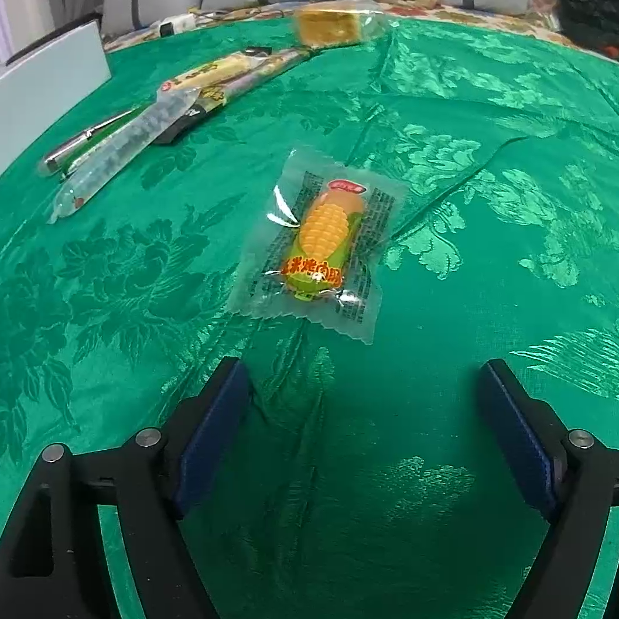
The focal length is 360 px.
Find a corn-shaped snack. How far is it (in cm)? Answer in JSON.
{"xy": [312, 269], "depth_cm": 12.2}
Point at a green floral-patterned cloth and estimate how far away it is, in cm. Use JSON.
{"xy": [573, 237], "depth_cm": 15.8}
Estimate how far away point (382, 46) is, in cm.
34.2
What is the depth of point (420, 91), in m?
0.261
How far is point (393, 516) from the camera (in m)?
0.088
